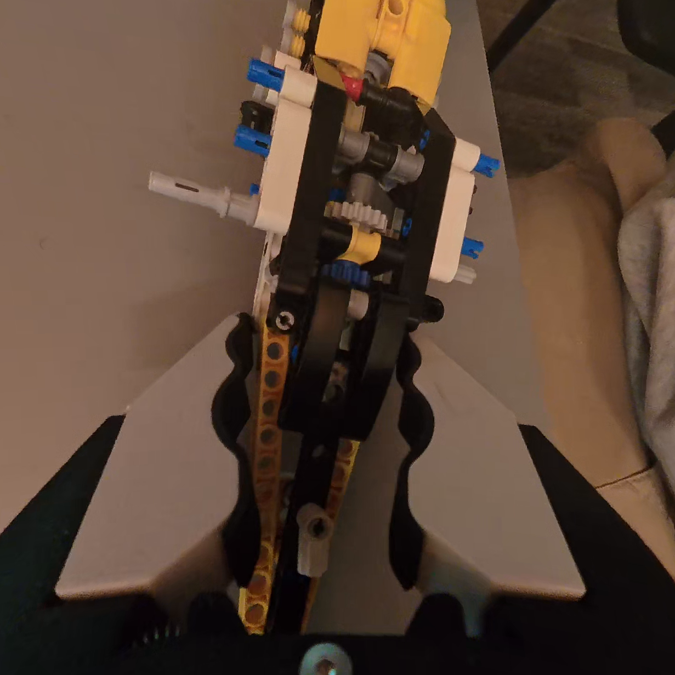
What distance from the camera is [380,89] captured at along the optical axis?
0.127m

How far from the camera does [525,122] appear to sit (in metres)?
1.322

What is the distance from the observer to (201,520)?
69 millimetres

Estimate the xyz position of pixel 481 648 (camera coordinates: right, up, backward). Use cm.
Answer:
(1.7, -3.7, -5.0)

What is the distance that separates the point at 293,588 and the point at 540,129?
151.6 cm

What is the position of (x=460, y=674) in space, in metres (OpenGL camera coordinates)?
(0.014, -0.038, -0.047)

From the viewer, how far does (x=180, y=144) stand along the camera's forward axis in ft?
0.531

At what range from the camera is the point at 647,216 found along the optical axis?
258 millimetres

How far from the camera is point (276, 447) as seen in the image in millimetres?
119

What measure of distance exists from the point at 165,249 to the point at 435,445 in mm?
113

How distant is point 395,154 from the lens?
0.119 meters

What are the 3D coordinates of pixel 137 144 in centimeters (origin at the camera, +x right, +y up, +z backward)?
(-6.9, 6.5, -15.6)

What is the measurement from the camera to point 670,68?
31.3 cm

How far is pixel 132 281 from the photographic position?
0.145 m
